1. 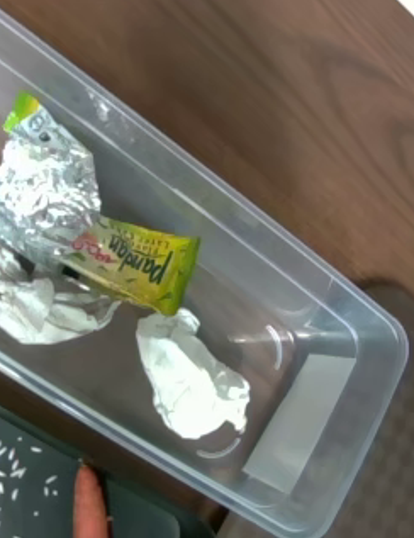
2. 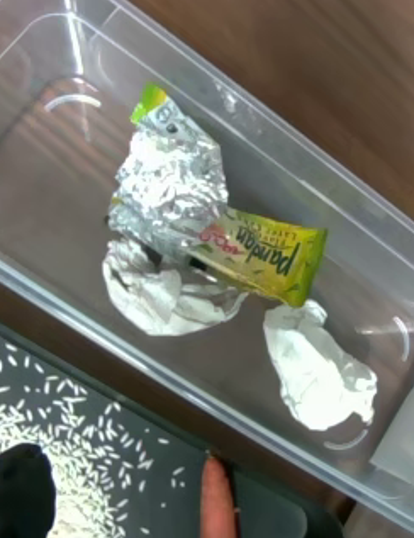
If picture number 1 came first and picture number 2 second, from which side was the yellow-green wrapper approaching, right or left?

left

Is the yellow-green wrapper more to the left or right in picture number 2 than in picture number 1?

right

